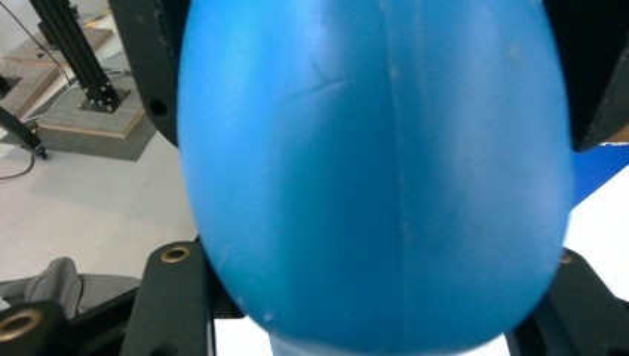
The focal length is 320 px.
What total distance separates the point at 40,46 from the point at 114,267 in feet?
4.757

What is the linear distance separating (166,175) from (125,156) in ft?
0.695

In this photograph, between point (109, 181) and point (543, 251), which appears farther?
point (109, 181)

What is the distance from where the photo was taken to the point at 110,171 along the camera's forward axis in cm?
125.4

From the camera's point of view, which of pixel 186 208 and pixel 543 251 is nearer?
pixel 543 251

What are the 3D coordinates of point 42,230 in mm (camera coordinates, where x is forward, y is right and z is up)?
(1088, -925, -181)

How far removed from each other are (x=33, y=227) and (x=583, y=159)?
4.791ft

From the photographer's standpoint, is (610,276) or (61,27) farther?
(61,27)

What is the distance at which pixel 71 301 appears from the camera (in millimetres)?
397

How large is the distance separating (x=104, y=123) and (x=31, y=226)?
490 millimetres

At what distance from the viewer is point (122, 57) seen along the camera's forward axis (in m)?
1.730

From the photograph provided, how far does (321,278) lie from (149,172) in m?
1.366

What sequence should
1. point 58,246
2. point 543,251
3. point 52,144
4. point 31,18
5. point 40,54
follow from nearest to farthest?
point 543,251 < point 58,246 < point 52,144 < point 40,54 < point 31,18

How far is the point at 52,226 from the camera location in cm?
110.0

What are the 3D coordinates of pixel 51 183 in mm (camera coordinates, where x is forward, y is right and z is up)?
(1211, -995, -21)

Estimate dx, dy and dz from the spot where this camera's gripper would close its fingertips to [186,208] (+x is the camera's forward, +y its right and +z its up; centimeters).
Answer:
(105.2, -47.1, -10.5)

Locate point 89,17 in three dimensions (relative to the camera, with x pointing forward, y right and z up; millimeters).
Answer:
(2001, -1403, 1005)

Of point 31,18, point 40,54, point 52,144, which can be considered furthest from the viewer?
point 31,18

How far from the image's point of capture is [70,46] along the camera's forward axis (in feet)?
4.053

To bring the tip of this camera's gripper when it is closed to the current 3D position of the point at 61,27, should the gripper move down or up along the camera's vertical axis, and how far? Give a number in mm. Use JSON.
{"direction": "up", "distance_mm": 560}

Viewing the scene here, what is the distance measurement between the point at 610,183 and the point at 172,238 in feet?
3.683

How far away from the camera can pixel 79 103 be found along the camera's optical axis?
4.774 ft

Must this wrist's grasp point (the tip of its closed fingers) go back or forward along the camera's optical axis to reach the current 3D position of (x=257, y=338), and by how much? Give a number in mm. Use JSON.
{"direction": "forward", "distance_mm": 195}

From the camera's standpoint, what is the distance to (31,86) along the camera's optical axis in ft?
4.961

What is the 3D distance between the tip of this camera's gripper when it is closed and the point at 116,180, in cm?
135.4

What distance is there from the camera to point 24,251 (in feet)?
3.418

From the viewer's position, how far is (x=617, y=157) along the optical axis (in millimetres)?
282
